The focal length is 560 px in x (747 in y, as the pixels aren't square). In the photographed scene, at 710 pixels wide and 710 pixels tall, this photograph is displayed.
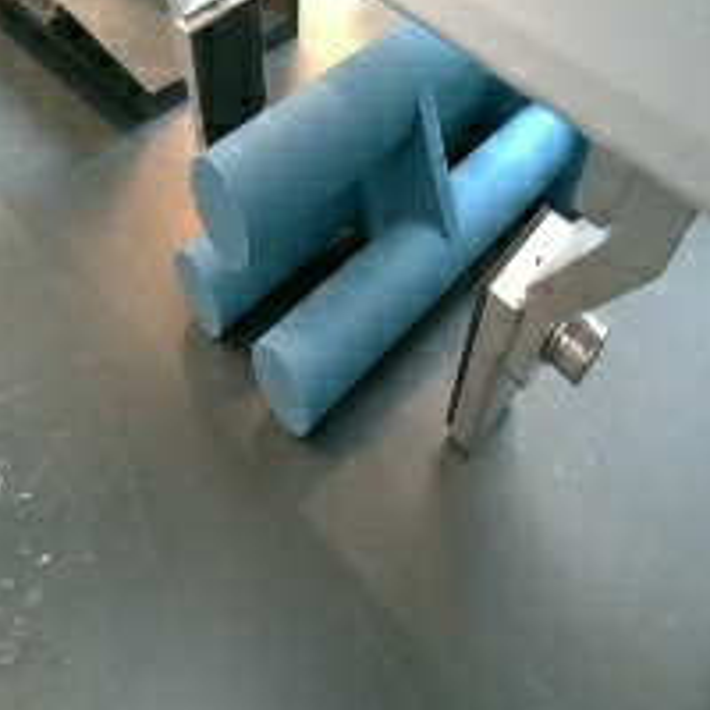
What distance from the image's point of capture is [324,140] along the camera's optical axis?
0.372ft

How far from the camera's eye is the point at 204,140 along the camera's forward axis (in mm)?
165

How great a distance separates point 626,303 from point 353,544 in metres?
0.10

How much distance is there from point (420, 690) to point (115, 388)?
0.09 meters

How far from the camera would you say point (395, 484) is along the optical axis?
12.3 centimetres

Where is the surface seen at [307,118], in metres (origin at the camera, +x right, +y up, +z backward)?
(-0.010, 0.036, -0.112)

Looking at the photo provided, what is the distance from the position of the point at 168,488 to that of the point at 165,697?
34mm

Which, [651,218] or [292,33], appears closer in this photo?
[651,218]

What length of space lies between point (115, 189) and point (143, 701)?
0.12m

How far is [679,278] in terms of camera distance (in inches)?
6.65

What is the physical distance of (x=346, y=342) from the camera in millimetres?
122

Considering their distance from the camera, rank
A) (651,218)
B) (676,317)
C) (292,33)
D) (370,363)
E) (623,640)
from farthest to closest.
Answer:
(292,33)
(676,317)
(370,363)
(623,640)
(651,218)

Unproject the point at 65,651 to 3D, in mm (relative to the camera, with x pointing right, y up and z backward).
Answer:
(-54, -41, -98)

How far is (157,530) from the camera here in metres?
0.11

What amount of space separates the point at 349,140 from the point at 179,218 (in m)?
0.07

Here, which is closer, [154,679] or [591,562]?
[154,679]

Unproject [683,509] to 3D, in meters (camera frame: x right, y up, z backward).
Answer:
(0.073, -0.026, -0.126)

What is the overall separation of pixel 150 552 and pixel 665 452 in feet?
0.39

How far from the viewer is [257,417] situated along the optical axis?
0.13 meters

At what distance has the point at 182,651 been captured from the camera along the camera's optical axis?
100 mm

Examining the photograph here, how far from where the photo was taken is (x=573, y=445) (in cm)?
13.3

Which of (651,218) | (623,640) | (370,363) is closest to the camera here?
(651,218)

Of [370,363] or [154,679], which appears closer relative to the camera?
[154,679]
